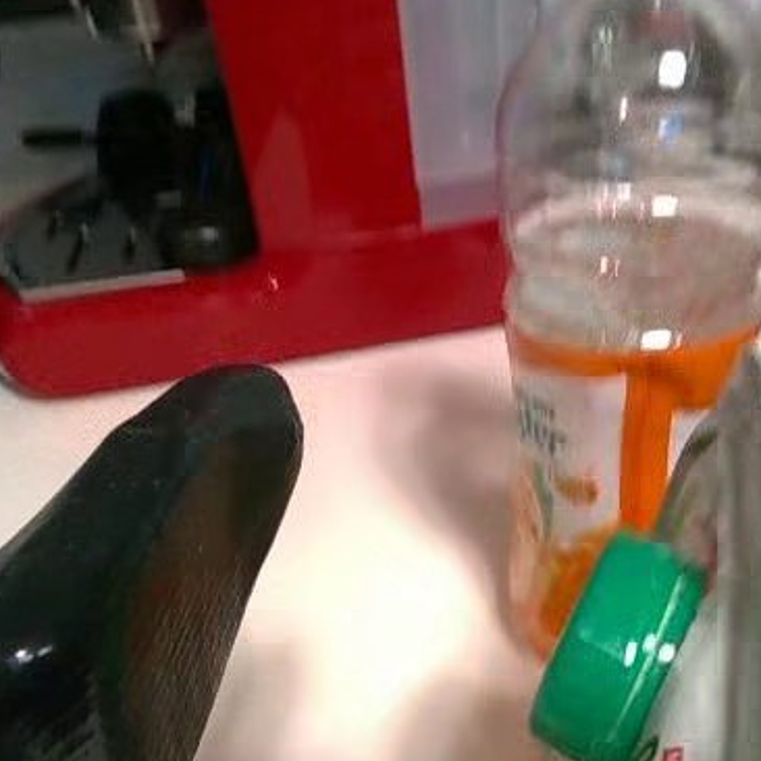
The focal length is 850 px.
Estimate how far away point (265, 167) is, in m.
0.316
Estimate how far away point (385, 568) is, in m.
0.240
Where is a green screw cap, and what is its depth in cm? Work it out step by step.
Position in the image: (631, 622)
Edge pixels: (570, 757), (664, 546)
Size in the image = √((664 - 570)² + (757 - 546)²) = 231 px
Physical size ≈ 2.8 cm
Distance from the camera = focal length × physical size / size in the image = 850 × 2.8 / 231 = 10.3 cm
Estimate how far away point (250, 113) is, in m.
0.307
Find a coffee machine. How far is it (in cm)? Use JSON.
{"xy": [292, 211], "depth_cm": 32.4}
